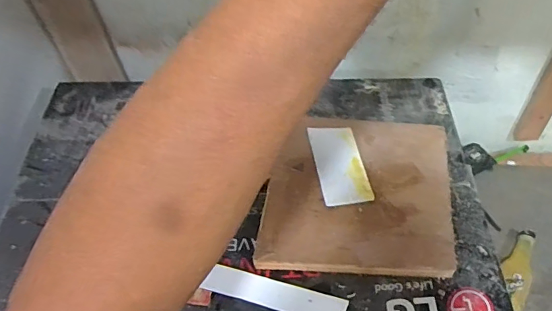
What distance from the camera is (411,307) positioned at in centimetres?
45.6

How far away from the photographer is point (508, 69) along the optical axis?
2.686ft

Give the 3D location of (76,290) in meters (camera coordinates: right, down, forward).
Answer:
(-0.092, 0.065, 0.241)

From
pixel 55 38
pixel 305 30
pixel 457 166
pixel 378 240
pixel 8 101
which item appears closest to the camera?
pixel 305 30

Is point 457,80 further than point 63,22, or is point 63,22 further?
point 457,80

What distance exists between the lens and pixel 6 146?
2.346ft

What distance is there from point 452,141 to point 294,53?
46.3 cm

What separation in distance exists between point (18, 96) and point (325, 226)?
484mm

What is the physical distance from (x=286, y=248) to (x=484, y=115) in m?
0.628

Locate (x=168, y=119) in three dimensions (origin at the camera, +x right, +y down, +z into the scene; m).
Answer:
(-0.044, -0.015, 0.223)

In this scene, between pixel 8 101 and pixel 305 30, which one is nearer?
pixel 305 30

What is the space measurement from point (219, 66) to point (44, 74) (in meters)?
0.661

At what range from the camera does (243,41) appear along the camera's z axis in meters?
0.212

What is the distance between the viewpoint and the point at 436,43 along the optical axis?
2.672 ft

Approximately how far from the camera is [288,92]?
22.4 centimetres

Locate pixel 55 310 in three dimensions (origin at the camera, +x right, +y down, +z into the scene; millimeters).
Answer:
(-102, 75, 242)

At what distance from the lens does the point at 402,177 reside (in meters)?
0.550

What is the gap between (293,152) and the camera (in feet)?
1.942

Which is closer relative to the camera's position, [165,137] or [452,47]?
[165,137]

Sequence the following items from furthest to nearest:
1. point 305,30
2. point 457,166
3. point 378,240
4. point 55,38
point 55,38, point 457,166, point 378,240, point 305,30

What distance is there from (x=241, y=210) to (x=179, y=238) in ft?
0.112

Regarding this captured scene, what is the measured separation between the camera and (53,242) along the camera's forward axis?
10.02 inches

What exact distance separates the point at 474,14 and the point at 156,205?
2.294 feet
